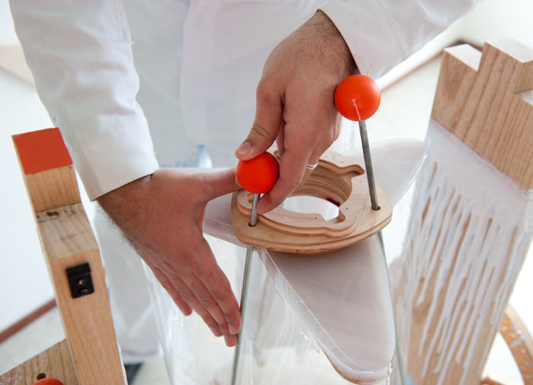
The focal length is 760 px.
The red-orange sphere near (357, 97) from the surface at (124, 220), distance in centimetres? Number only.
30.9
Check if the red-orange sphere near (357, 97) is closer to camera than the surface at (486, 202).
yep
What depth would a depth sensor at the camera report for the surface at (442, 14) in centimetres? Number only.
87.1
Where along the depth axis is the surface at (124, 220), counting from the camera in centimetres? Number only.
86.3
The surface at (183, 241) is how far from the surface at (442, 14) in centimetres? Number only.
39.4
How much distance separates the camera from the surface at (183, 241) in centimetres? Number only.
83.5
